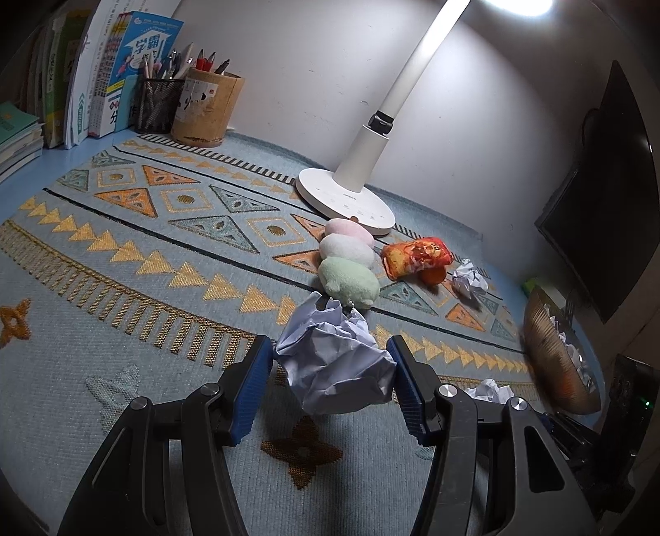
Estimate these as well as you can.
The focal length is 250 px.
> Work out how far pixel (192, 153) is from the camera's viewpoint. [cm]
29.4cm
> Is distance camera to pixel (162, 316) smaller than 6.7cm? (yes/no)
no
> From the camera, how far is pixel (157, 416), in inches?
2.4in
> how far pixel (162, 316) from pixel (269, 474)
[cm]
10.8cm
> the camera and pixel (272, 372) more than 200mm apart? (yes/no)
no
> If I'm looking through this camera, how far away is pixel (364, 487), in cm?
10.5cm
